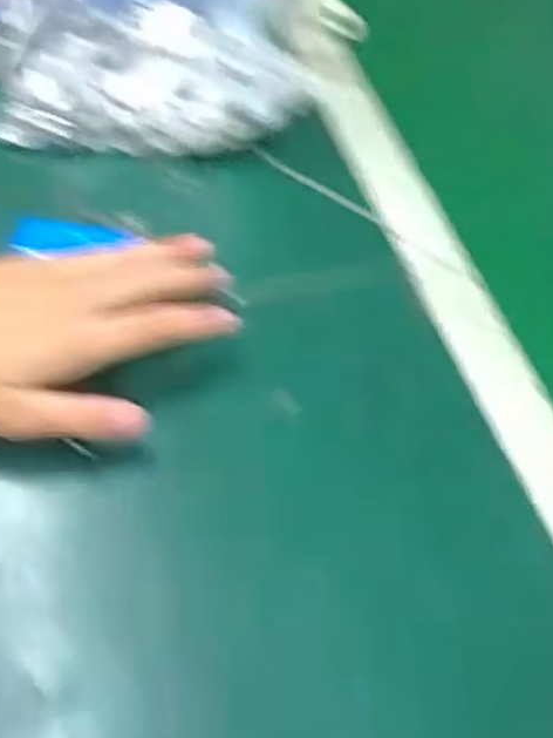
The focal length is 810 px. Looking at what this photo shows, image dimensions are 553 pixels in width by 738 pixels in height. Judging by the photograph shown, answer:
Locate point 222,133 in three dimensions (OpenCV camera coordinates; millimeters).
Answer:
(-36, -156, 524)

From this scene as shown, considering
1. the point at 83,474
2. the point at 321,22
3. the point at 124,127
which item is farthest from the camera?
the point at 321,22

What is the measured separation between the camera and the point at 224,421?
432 millimetres

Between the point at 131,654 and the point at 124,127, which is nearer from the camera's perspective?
the point at 131,654

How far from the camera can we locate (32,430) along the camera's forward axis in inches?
15.23

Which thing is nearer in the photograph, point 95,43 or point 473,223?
point 95,43

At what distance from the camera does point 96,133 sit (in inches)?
20.14

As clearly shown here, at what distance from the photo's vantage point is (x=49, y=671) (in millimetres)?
369

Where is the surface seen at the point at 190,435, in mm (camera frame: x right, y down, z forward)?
(-45, 34, 426)

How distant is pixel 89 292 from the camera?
0.410 meters

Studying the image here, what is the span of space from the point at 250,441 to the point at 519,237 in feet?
2.179

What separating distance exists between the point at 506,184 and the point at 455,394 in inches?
22.21

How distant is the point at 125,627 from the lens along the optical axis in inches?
15.05

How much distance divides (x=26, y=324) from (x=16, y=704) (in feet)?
0.539

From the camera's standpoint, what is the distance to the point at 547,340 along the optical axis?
1.043 m

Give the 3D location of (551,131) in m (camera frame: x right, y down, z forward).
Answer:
(0.305, -0.264, 0.877)

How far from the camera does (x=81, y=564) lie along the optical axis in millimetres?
392

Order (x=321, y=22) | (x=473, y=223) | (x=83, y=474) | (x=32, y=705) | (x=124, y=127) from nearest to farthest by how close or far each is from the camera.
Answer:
1. (x=32, y=705)
2. (x=83, y=474)
3. (x=124, y=127)
4. (x=321, y=22)
5. (x=473, y=223)

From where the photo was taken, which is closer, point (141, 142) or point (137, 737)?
point (137, 737)

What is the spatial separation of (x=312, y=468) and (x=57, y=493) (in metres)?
0.128

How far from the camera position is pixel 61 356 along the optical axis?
38.8cm

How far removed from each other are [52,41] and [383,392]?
1.071ft

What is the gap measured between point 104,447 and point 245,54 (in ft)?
0.926
